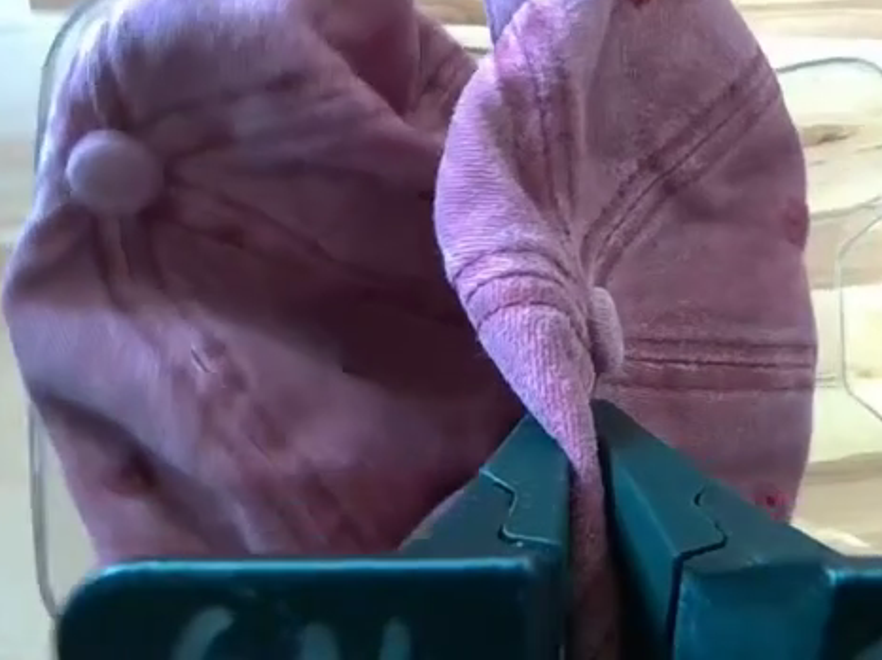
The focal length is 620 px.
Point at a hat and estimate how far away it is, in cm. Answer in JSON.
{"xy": [303, 176], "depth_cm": 13.0}
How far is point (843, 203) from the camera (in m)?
0.321
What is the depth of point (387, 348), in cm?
13.8
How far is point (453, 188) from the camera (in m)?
0.106
